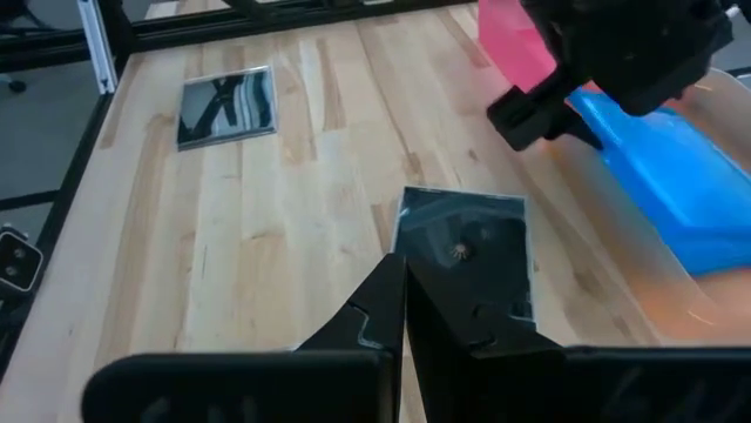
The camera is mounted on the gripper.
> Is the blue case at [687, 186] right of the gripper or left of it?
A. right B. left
A. right
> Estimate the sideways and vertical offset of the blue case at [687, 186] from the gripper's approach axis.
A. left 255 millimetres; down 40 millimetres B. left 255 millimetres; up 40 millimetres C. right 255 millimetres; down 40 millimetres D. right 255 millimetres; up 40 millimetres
C. right 255 millimetres; down 40 millimetres
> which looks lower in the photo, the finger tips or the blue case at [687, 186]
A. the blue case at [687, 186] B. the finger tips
B. the finger tips
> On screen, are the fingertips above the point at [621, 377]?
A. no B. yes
B. yes
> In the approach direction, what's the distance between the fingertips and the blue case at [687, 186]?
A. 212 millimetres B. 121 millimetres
A. 212 millimetres
